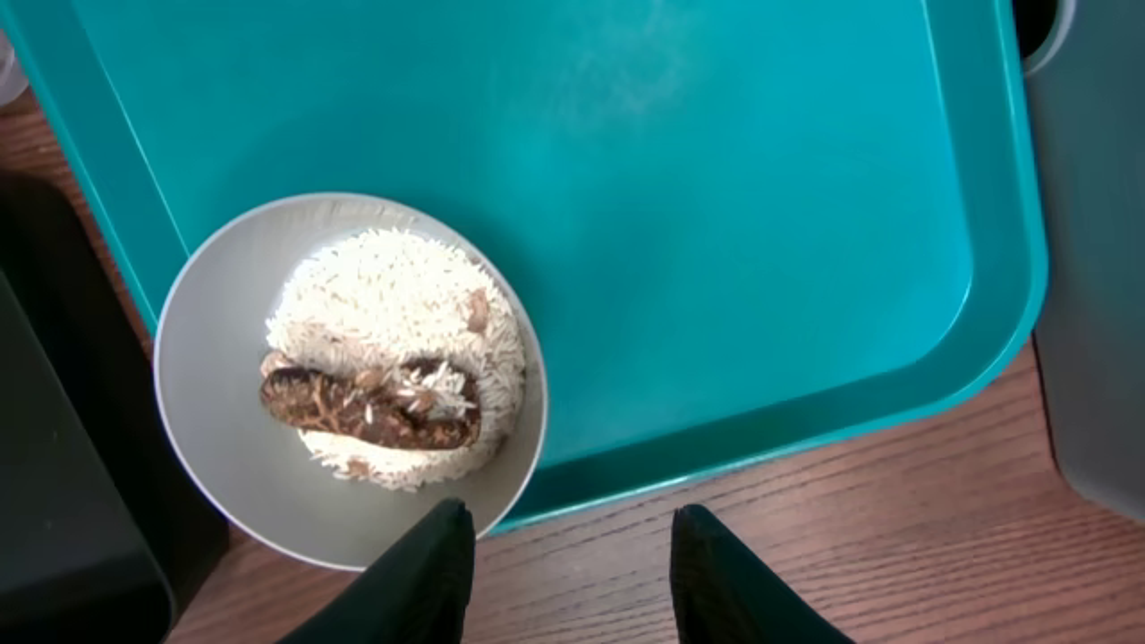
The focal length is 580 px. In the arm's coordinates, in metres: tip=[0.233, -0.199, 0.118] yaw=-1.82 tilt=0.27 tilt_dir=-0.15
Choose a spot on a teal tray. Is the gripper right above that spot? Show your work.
Teal tray: at (729, 170)
Spot straight below the gripper: (581, 354)
Offset right in the image ≈ 0.049 m
Offset up in the image ≈ 0.066 m
Image right, in the arm's axes = (cos(yaw), sin(yaw)) = (cos(-1.82), sin(-1.82)) = (-0.247, -0.969)
Image up, in the arm's axes = (-sin(yaw), cos(yaw)) = (0.969, -0.247)
Move = offset right × image right + offset up × image up = 0.049 × (-0.247, -0.969) + 0.066 × (0.969, -0.247) = (0.052, -0.064) m
Goal = tip + move = (0.233, -0.199) + (0.052, -0.064) = (0.285, -0.263) m
Length of the move = √(0.052² + (-0.064)²) = 0.082 m
Lined up (within 0.02 m)? 0.082 ≥ 0.02, so no
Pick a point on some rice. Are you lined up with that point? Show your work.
Rice: at (376, 306)
Spot straight below the gripper: (581, 354)
Offset right in the image ≈ -0.071 m
Offset up in the image ≈ 0.019 m
Image right, in the arm's axes = (cos(yaw), sin(yaw)) = (cos(-1.82), sin(-1.82)) = (-0.247, -0.969)
Image up, in the arm's axes = (-sin(yaw), cos(yaw)) = (0.969, -0.247)
Move = offset right × image right + offset up × image up = -0.071 × (-0.247, -0.969) + 0.019 × (0.969, -0.247) = (0.036, 0.064) m
Goal = tip + move = (0.233, -0.199) + (0.036, 0.064) = (0.269, -0.135) m
Length of the move = √(0.036² + 0.064²) = 0.073 m
Lined up (within 0.02 m)? 0.073 ≥ 0.02, so no
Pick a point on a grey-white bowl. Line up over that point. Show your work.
Grey-white bowl: at (331, 519)
Spot straight below the gripper: (581, 354)
Offset right in the image ≈ -0.087 m
Offset up in the image ≈ -0.055 m
Image right, in the arm's axes = (cos(yaw), sin(yaw)) = (cos(-1.82), sin(-1.82)) = (-0.247, -0.969)
Image up, in the arm's axes = (-sin(yaw), cos(yaw)) = (0.969, -0.247)
Move = offset right × image right + offset up × image up = -0.087 × (-0.247, -0.969) + (-0.055) × (0.969, -0.247) = (-0.032, 0.098) m
Goal = tip + move = (0.233, -0.199) + (-0.032, 0.098) = (0.201, -0.101) m
Length of the move = √((-0.032)² + 0.098²) = 0.103 m
Already lined up (within 0.02 m)? 0.103 ≥ 0.02, so no
